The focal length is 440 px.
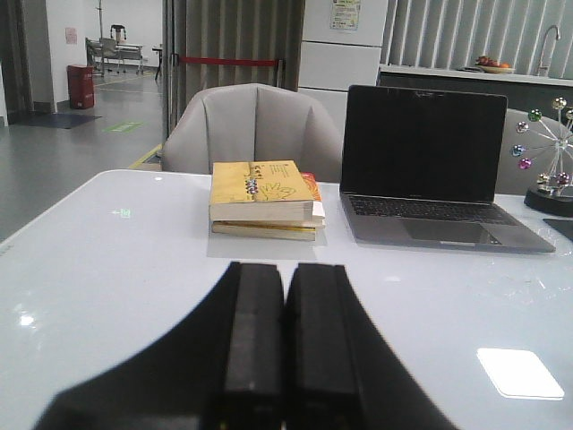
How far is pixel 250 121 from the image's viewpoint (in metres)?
1.194

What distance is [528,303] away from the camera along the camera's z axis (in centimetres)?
52.3

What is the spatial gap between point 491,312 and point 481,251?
0.172 m

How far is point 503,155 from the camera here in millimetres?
1051

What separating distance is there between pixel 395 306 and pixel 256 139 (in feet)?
2.598

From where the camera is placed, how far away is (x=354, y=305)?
0.097 meters

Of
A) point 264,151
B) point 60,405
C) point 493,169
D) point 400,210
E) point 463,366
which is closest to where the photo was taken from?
point 60,405

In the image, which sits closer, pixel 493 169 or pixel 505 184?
pixel 493 169

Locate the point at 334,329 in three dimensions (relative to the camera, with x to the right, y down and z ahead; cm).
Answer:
(0.9, 2.6, 8.6)

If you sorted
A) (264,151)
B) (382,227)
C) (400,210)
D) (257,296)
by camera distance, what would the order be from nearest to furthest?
(257,296), (382,227), (400,210), (264,151)

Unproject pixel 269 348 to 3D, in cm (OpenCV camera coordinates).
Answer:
(-0.3, 2.8, 8.1)

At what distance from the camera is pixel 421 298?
20.30 inches

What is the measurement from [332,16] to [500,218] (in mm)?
2617

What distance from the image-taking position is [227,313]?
0.297ft

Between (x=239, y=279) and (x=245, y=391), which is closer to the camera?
(x=245, y=391)

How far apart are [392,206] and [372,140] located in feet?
0.433

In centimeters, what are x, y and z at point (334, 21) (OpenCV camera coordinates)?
(32.7, -120.1, 306.4)

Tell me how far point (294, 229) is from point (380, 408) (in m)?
0.571

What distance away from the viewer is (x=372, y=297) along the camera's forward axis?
0.510 m

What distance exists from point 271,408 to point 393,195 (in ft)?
2.634

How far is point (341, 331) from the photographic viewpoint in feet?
0.280

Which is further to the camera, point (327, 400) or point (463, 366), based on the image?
point (463, 366)

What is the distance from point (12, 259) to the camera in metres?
0.538
